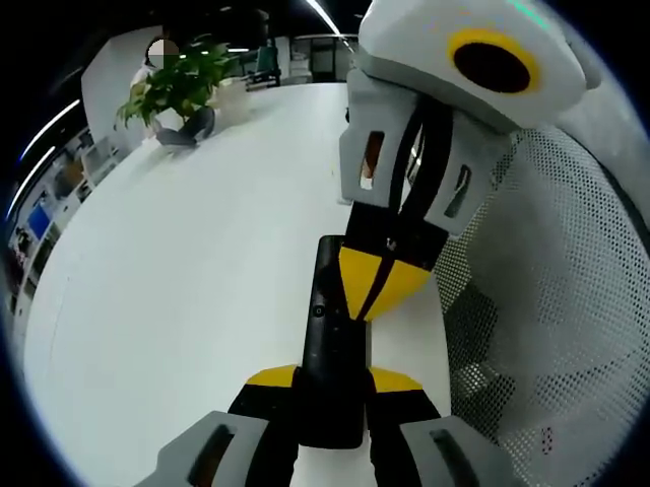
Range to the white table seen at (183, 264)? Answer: About 17.8 centimeters.
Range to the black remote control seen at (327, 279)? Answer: About 15.5 centimeters.
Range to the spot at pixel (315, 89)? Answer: About 82.7 centimeters.
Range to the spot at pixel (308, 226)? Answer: About 20.4 centimeters.
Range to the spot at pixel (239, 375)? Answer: About 12.2 centimeters.
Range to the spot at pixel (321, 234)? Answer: About 19.8 centimeters.
